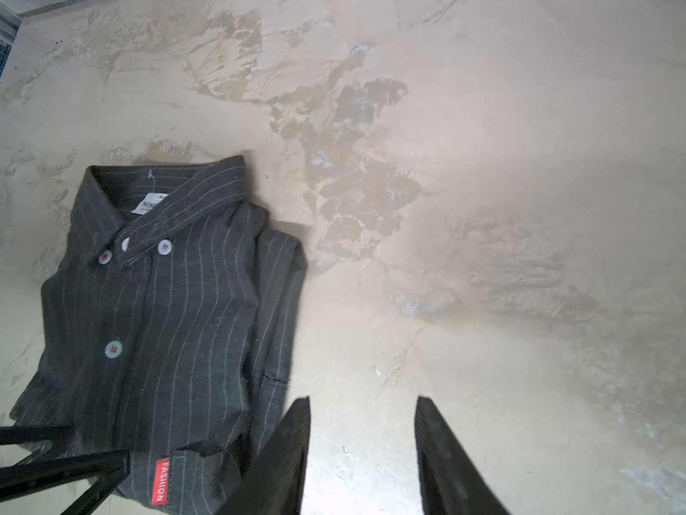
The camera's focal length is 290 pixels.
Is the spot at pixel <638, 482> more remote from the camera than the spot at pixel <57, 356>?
no
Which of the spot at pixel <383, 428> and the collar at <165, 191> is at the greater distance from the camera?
the collar at <165, 191>
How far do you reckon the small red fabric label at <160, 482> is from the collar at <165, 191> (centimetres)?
21.0 centimeters
